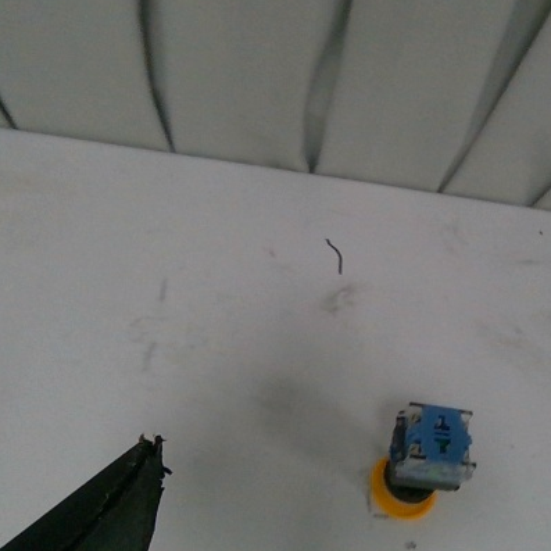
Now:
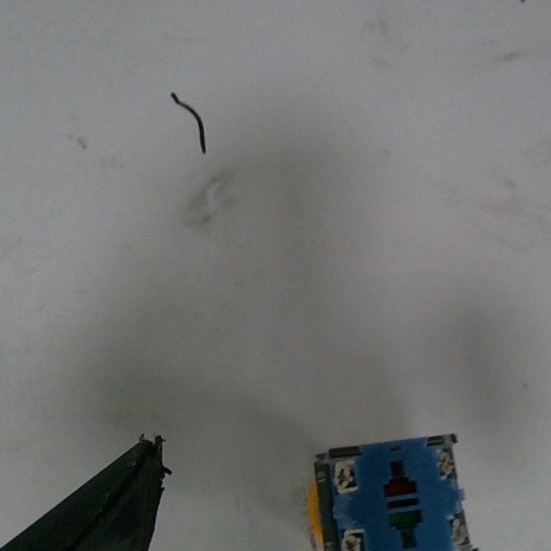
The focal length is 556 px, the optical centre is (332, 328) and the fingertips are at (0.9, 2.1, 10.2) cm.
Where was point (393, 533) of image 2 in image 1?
[435, 445]
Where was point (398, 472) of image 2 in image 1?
[441, 420]
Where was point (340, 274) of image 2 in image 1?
[409, 356]
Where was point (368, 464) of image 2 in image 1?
[428, 413]
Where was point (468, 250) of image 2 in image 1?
[488, 361]
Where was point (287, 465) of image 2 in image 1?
[360, 453]
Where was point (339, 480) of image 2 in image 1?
[412, 418]
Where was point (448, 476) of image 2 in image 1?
[466, 428]
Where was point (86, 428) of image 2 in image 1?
[247, 403]
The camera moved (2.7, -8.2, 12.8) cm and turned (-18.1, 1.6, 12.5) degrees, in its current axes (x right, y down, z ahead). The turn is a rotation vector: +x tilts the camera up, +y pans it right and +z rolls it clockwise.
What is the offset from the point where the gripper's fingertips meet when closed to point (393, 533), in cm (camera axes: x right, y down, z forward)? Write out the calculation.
Same point in image 1: (435, 445)
Lens distortion: small
With the camera's turn undone = (435, 445) rotated by (18.1, -1.6, -12.5) degrees = (422, 246)
Disparity in y = 246 − 533 = -287 px
Pixels from centre = 246 − 328 = -82 px
Depth = (focal length × move down − pixels from centre × move ahead) ÷ disparity = (556 × (-8.2) − (-82) × 12.8) ÷ (-287) = (-4559.2 − (-1049.6)) ÷ (-287) = -3509.6 ÷ (-287) = 12.2 cm
Right of the camera = (x − centre x) × depth ÷ focal length = (393 − 332) × 12.2 ÷ 556 = 1.3 cm
Down from the camera = (y − centre y) × depth ÷ focal length = (533 − 328) × 12.2 ÷ 556 = 4.5 cm
Offset = (right, down, depth) − fingertips = (1.3, 4.5, 12.2) − (0.9, 2.1, 10.2) = (0.4, 2.4, 2.0) cm
Between the fingers? no
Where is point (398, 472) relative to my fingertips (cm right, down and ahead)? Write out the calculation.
Same point in image 1: (441, 420)
Lens distortion: small
With the camera's turn undone = (441, 420) rotated by (18.1, -1.6, -12.5) degrees = (423, 220)
Disparity in y = 220 − 472 = -252 px
Pixels from centre = 220 − 328 = -108 px
Depth = (focal length × move down − pixels from centre × move ahead) ÷ disparity = (556 × (-8.2) − (-108) × 12.8) ÷ (-252) = (-4559.2 − (-1382.4)) ÷ (-252) = -3176.8 ÷ (-252) = 12.6 cm
Right of the camera = (x − centre x) × depth ÷ focal length = (398 − 332) × 12.6 ÷ 556 = 1.5 cm
Down from the camera = (y − centre y) × depth ÷ focal length = (472 − 328) × 12.6 ÷ 556 = 3.3 cm
Offset = (right, down, depth) − fingertips = (1.5, 3.3, 12.6) − (0.9, 2.1, 10.2) = (0.6, 1.2, 2.4) cm
Between the fingers? no
